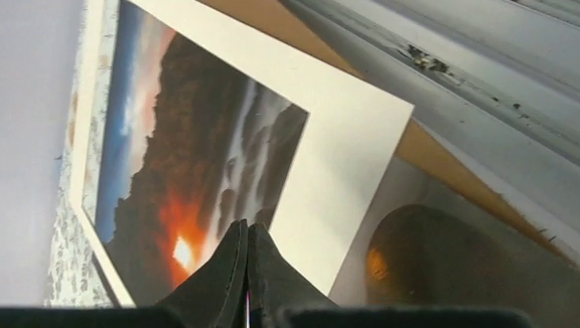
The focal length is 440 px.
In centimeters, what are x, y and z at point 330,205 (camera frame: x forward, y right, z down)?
(21.2, 1.9, 2.0)

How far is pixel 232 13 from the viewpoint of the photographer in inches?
10.31

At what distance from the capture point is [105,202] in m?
0.440

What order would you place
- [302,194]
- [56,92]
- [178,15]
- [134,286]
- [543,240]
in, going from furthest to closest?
[56,92], [134,286], [178,15], [302,194], [543,240]

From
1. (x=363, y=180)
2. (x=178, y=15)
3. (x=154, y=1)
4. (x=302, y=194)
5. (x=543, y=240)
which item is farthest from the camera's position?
(x=154, y=1)

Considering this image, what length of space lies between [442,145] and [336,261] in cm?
7.5

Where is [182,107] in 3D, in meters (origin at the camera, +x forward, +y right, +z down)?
(0.309, -0.078, -0.041)

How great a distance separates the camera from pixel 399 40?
0.210m

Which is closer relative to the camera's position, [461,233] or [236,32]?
[461,233]

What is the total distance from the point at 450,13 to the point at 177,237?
234mm

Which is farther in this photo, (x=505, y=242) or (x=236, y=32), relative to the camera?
(x=236, y=32)

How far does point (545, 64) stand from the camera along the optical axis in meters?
0.190

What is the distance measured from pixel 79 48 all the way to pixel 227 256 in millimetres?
464

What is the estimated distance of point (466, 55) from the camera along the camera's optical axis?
0.188m

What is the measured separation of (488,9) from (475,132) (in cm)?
6.4

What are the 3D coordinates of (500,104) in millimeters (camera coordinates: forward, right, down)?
(179, 83, -23)

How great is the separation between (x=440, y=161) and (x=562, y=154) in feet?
0.136

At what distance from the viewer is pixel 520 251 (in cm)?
15.2

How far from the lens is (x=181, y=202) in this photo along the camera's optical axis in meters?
0.318

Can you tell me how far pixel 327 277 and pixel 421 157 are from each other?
0.077 metres

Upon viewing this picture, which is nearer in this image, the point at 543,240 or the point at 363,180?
the point at 543,240

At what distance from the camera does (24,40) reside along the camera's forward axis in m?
0.453

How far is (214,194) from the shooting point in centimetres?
28.4
